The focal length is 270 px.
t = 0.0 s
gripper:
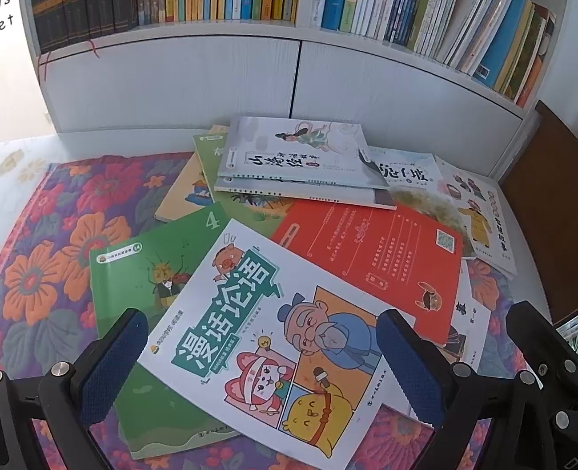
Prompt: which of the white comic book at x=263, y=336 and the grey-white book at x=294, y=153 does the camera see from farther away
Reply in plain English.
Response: Of the white comic book at x=263, y=336 and the grey-white book at x=294, y=153, the more remote from the camera is the grey-white book.

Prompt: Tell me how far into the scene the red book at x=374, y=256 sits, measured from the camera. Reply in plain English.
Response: The distance between the lens and the red book at x=374, y=256 is 295 mm.

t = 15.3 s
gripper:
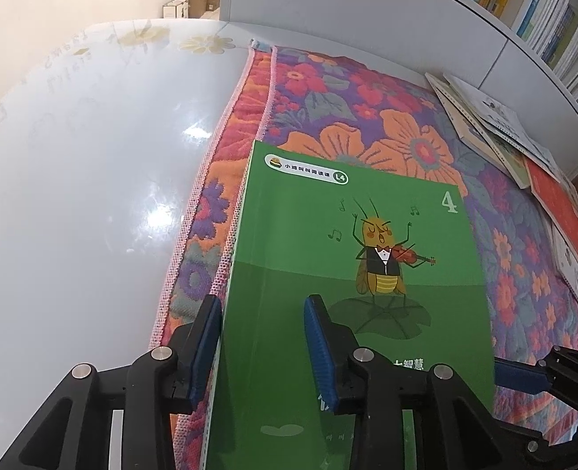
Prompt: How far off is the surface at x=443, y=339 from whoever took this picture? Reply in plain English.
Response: Relative to the camera, the surface at x=443, y=339 sits at a depth of 135 mm.

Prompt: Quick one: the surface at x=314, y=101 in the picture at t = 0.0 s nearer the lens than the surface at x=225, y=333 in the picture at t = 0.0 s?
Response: no

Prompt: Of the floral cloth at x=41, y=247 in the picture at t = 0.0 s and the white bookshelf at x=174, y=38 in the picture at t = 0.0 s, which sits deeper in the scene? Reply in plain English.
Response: Of the floral cloth at x=41, y=247 in the picture at t = 0.0 s and the white bookshelf at x=174, y=38 in the picture at t = 0.0 s, the one sitting further away is the white bookshelf.

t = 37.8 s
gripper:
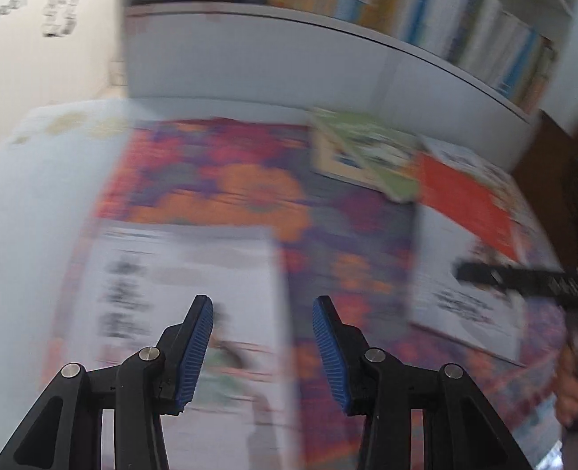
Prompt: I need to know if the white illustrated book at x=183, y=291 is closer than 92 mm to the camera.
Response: no

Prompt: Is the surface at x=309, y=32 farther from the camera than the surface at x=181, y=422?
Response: yes

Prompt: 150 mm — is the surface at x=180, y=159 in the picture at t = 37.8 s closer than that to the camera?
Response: no

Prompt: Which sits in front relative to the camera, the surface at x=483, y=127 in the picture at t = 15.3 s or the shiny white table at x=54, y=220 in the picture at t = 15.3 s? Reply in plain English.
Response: Of the surface at x=483, y=127 in the picture at t = 15.3 s and the shiny white table at x=54, y=220 in the picture at t = 15.3 s, the camera is closer to the shiny white table at x=54, y=220 in the picture at t = 15.3 s.

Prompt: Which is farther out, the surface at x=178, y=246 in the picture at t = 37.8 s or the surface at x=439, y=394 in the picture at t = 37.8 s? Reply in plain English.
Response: Comparing how far the surface at x=178, y=246 in the picture at t = 37.8 s and the surface at x=439, y=394 in the picture at t = 37.8 s are from the camera, the farther is the surface at x=178, y=246 in the picture at t = 37.8 s.

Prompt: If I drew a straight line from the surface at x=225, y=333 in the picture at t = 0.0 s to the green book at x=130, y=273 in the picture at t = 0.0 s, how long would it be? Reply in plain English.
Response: In the real scene, the surface at x=225, y=333 in the picture at t = 0.0 s and the green book at x=130, y=273 in the picture at t = 0.0 s are separated by 123 mm, point to point.

